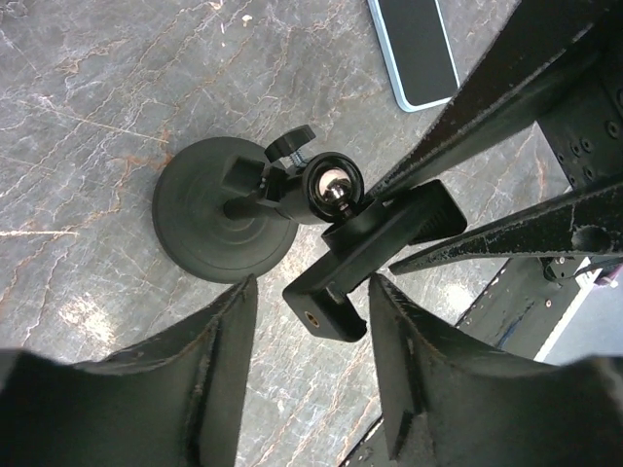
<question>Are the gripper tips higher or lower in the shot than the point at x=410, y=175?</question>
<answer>lower</answer>
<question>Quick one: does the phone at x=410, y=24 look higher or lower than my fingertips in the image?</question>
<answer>higher</answer>
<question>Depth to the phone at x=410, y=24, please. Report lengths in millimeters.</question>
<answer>364</answer>
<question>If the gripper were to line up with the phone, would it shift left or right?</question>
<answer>right</answer>
